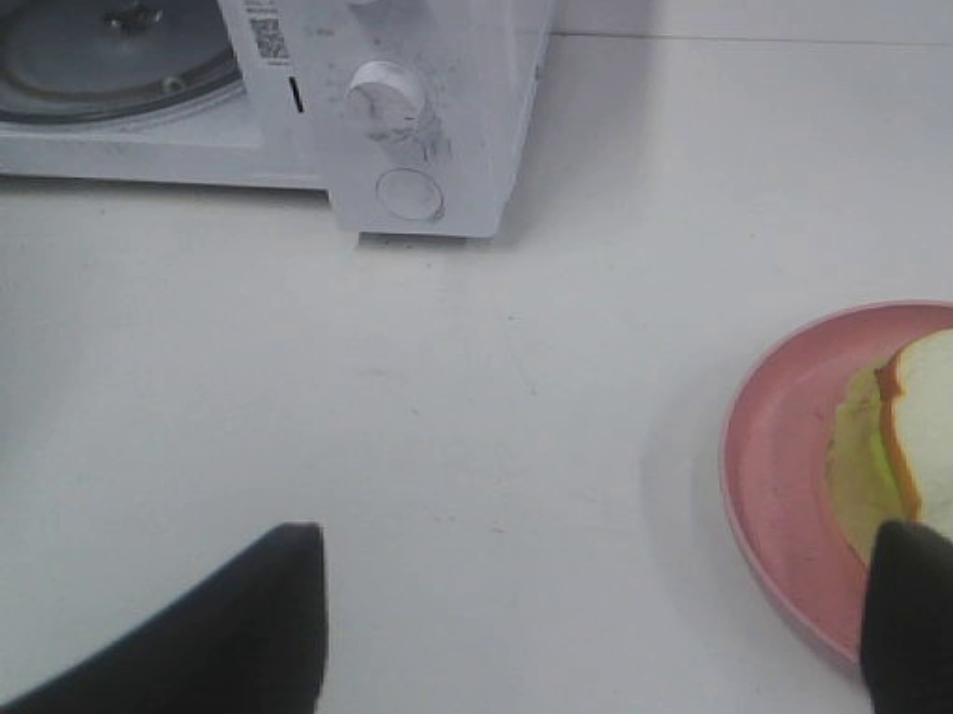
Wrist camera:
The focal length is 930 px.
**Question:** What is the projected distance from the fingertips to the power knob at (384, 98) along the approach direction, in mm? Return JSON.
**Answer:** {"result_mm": 356}

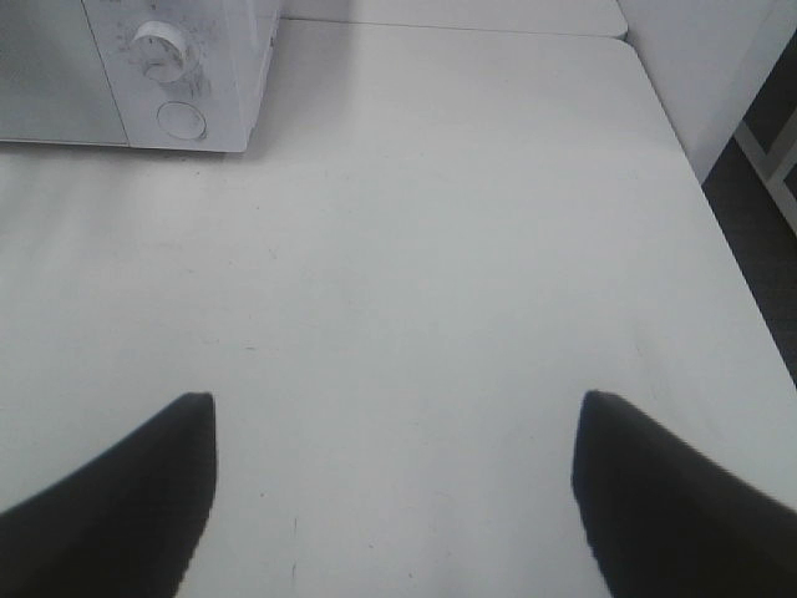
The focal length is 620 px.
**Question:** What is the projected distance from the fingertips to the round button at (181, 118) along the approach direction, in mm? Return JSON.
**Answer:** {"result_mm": 395}

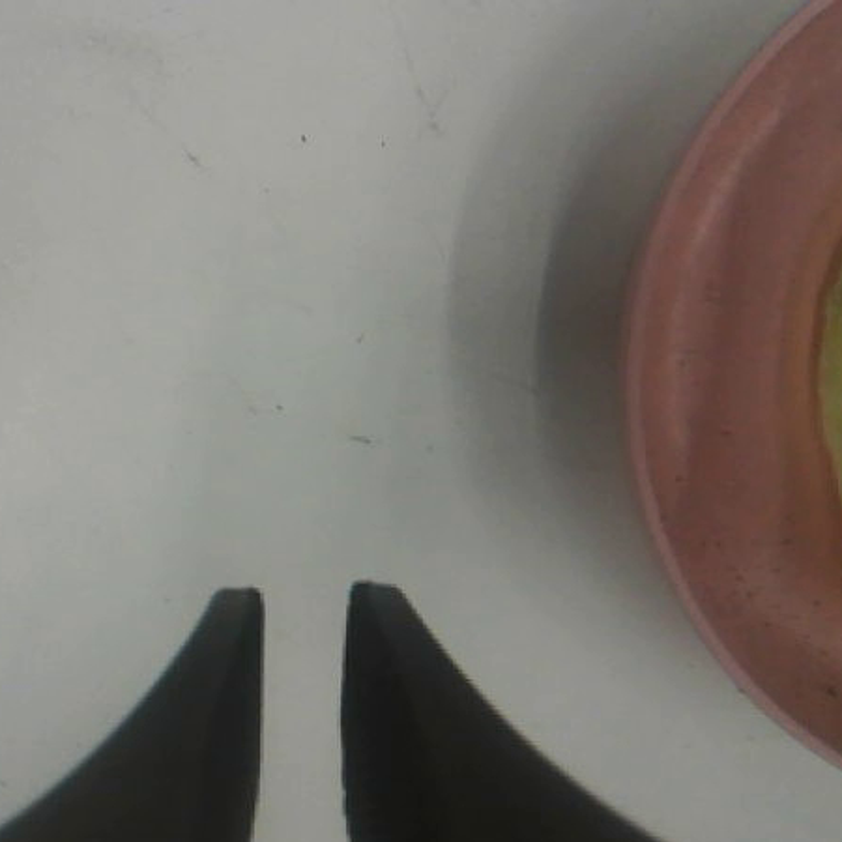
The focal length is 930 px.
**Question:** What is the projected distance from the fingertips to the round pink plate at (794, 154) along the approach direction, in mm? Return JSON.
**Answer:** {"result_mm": 143}

